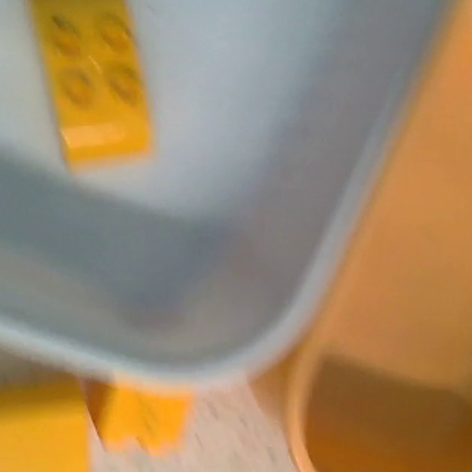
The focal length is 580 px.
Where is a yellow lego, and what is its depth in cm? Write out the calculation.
Position in the image: (82, 23)
Edge pixels: (47, 79), (138, 60)
Apparent span = √((138 − 47)² + (79 − 60)²) = 93 px
Real span ≈ 3.2 cm
Distance from the camera = focal length × real span ÷ apparent span = 580 × 3.2 ÷ 93 = 20.0 cm
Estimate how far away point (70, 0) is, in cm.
19.4
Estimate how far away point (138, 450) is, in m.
0.254
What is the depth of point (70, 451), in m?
0.210
